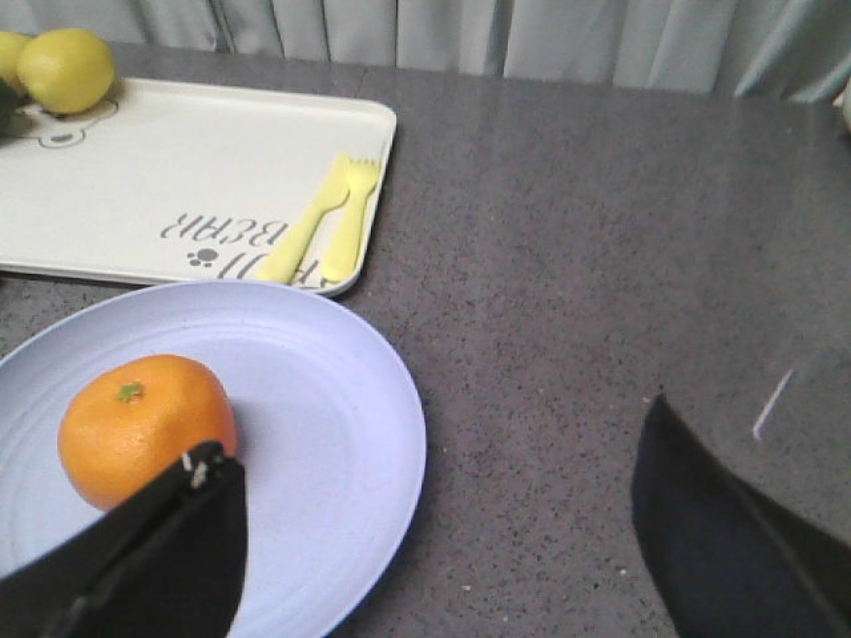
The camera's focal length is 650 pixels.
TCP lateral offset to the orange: Left: 0.11 m
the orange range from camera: 0.28 m
